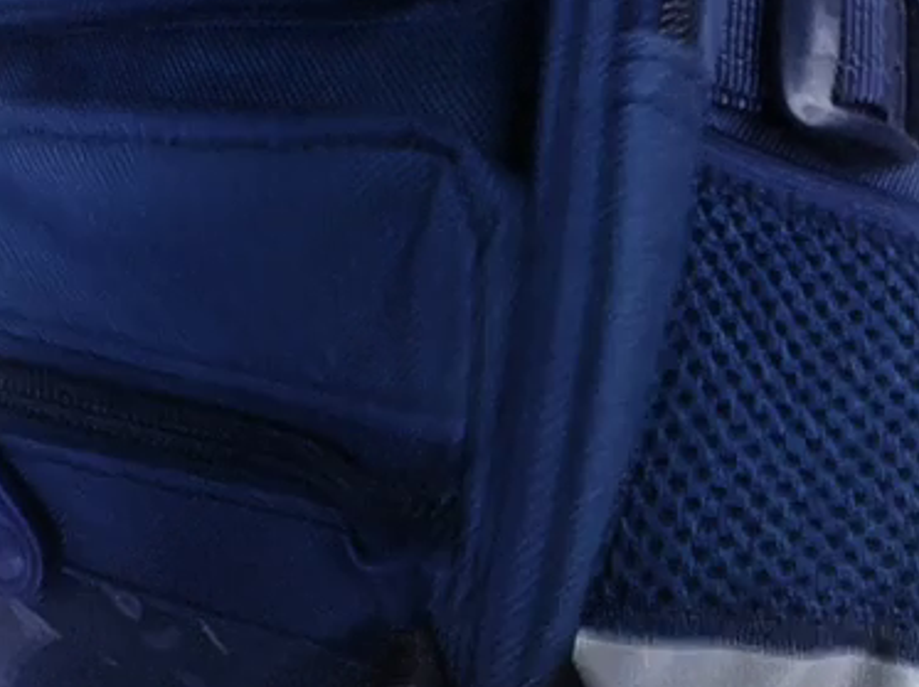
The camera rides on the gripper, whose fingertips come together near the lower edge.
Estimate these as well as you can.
Tell me whether the strap buckle at [836, 48] is left or right of the end effector. Answer: Horizontally, the strap buckle at [836, 48] is offset from the gripper to the right.
If the gripper moves 6.4 centimetres in the direction it points, is it still short of the strap buckle at [836, 48], or not? True or false? Answer: False.
Tool frame: the strap buckle at [836, 48]'s up/down offset from the tool axis? Answer: In tool coordinates, the vertical delta from the gripper's pointing axis to the strap buckle at [836, 48] is 6.1 centimetres up.
